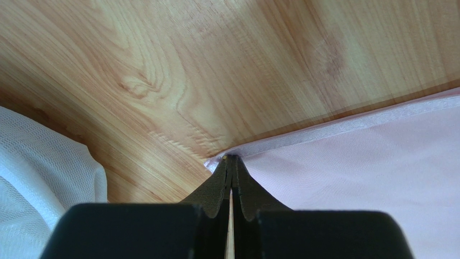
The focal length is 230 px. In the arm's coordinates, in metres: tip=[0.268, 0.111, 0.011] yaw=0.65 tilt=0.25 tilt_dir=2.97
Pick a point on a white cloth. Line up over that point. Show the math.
White cloth: pixel (53, 179)
Going straight down, the gripper lands at: (233, 157)
Gap right in the image ≈ -0.096 m
Gap up in the image ≈ 0.006 m (measured in the arm's xy plane; from this camera angle, the point appears below the landing spot)
Image right, in the arm's axes = (cos(yaw), sin(yaw)) = (cos(0.65), sin(0.65)) = (0.796, 0.605)
Image up, in the arm's axes = (-sin(yaw), cos(yaw)) = (-0.605, 0.796)
Move = gap right * image right + gap up * image up = -0.096 * (0.796, 0.605) + 0.006 * (-0.605, 0.796) = (-0.080, -0.053) m
New position = tip + move = (0.268, 0.111) + (-0.080, -0.053) = (0.188, 0.058) m
Length of the move = sqrt((-0.080)^2 + (-0.053)^2) = 0.096 m
Lined up already (within 0.02 m)? 0.096 >= 0.02, so no
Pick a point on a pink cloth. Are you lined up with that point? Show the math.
Pink cloth: pixel (372, 161)
Going straight down, the gripper lands at: (233, 157)
Gap right in the image ≈ 0.081 m
Gap up in the image ≈ 0.015 m
Image right, in the arm's axes = (cos(yaw), sin(yaw)) = (cos(0.65), sin(0.65)) = (0.796, 0.605)
Image up, in the arm's axes = (-sin(yaw), cos(yaw)) = (-0.605, 0.796)
Move = gap right * image right + gap up * image up = 0.081 * (0.796, 0.605) + 0.015 * (-0.605, 0.796) = (0.055, 0.061) m
New position = tip + move = (0.268, 0.111) + (0.055, 0.061) = (0.323, 0.172) m
Length of the move = sqrt(0.055^2 + 0.061^2) = 0.082 m
Lined up (within 0.02 m)? 0.082 >= 0.02, so no
